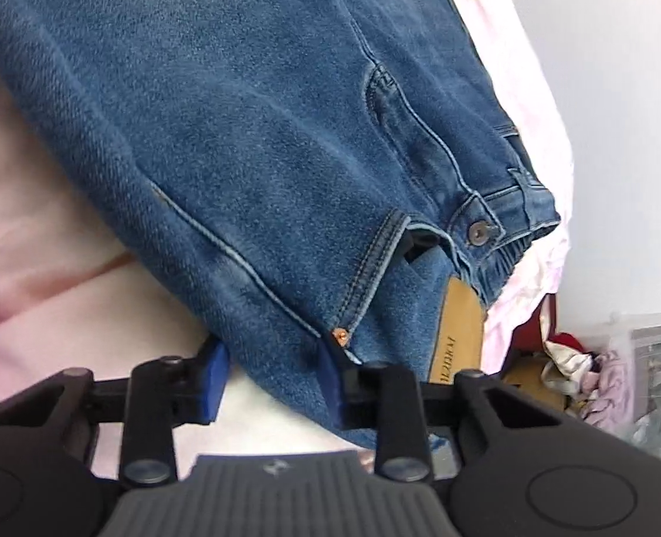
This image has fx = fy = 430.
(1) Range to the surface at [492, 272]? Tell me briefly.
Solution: 0.339 meters or so.
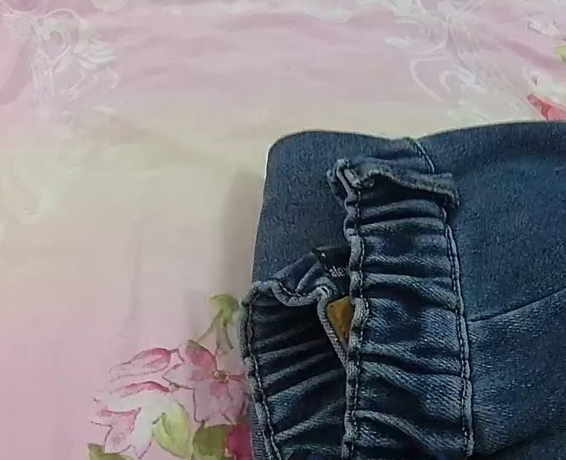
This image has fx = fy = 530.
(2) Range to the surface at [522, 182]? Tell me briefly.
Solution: 0.212 meters or so.
